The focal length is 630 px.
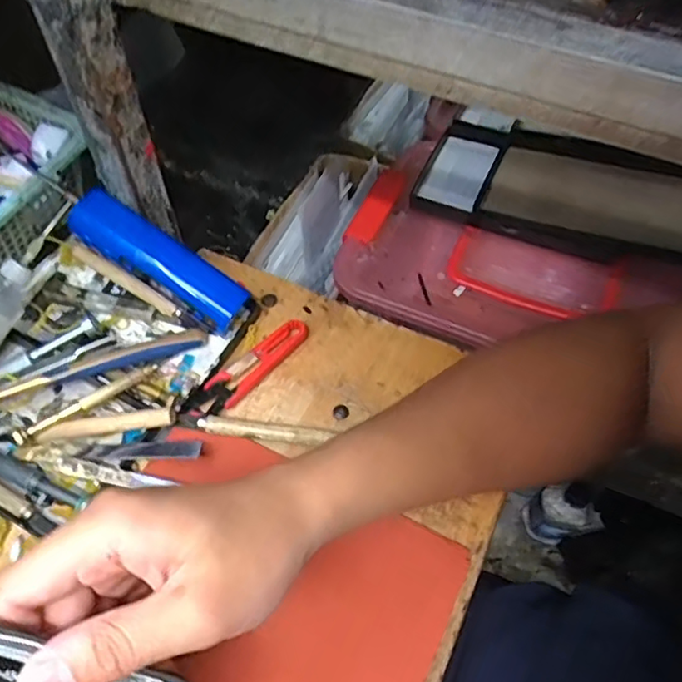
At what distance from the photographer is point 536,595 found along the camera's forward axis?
0.553 m

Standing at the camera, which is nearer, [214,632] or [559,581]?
[214,632]

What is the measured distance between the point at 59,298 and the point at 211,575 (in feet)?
0.959

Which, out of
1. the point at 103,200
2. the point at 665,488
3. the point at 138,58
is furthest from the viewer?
the point at 138,58

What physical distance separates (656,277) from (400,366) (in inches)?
8.59

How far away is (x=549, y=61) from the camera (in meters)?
0.264

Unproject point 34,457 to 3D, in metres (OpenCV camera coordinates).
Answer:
(-0.194, 0.074, 0.397)

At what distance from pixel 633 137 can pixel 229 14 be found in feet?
0.671

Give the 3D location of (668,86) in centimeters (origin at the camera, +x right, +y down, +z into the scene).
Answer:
(13.0, -10.1, 24.9)

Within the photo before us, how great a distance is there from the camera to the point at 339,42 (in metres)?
0.305

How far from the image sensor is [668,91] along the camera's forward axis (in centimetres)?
25.1

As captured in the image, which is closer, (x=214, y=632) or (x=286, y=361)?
(x=214, y=632)

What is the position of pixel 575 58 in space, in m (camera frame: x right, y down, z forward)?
(0.096, -0.116, 0.258)

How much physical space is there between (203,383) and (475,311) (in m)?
0.230

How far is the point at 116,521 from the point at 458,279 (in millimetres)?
356

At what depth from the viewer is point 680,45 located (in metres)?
0.258

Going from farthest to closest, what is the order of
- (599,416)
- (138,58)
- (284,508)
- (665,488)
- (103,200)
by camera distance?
(138,58)
(665,488)
(103,200)
(599,416)
(284,508)

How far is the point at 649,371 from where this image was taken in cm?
35.8

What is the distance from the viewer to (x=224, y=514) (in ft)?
0.824

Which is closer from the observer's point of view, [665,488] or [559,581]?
[665,488]

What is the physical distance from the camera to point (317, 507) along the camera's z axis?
0.909ft

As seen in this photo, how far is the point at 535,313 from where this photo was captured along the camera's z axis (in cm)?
50.3

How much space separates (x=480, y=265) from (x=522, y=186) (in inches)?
3.41
